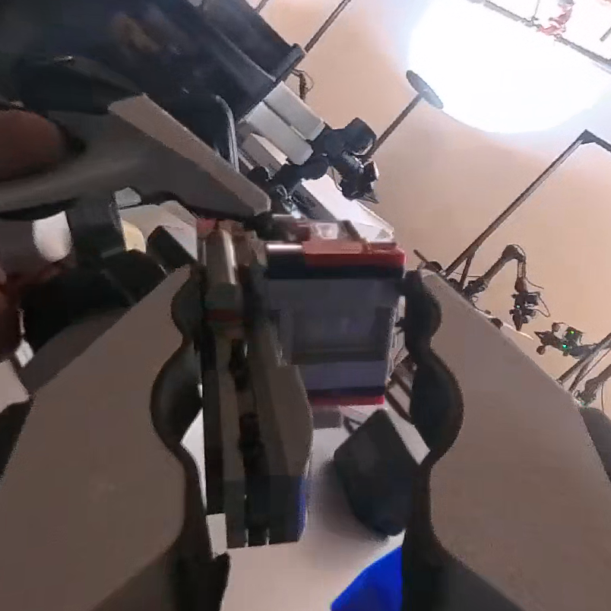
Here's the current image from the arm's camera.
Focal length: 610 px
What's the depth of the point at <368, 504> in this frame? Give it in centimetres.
41.9 centimetres
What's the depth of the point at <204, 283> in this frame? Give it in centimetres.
13.9 centimetres
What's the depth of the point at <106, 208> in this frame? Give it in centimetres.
23.3 centimetres
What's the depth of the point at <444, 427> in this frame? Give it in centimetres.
9.5 centimetres
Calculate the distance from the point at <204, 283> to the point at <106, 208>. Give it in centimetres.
11.1 centimetres
